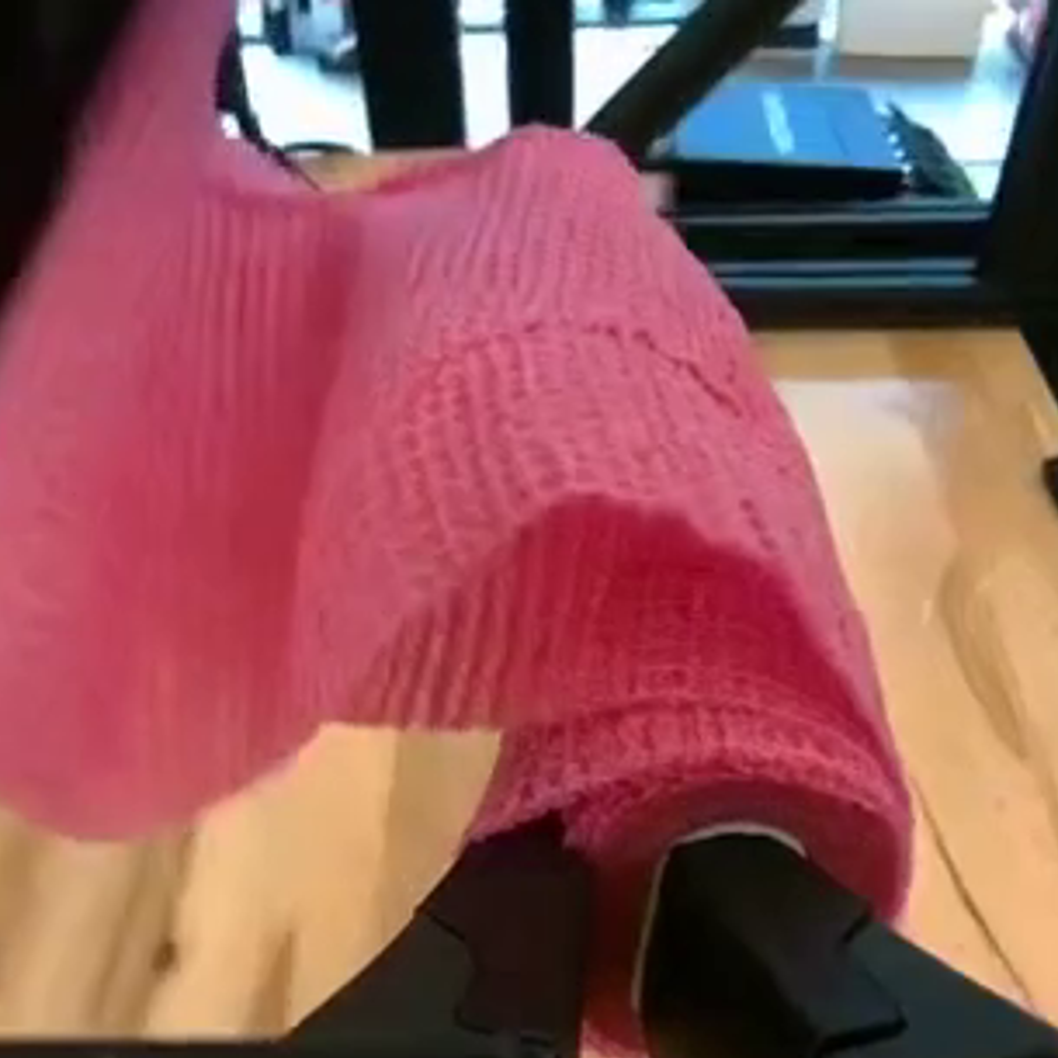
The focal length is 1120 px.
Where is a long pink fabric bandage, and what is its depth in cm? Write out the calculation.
Pixel: (251, 574)
Endpoints: (15, 803), (265, 163)
Apparent size = sqrt((265 - 15)^2 + (803 - 163)^2) = 687 px
Physical size: about 8.1 cm
Depth = focal length * physical size / apparent size = 1120 * 8.1 / 687 = 13.2 cm
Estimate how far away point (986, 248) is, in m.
0.447
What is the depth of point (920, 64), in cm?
258.0
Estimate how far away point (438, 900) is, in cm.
7.7
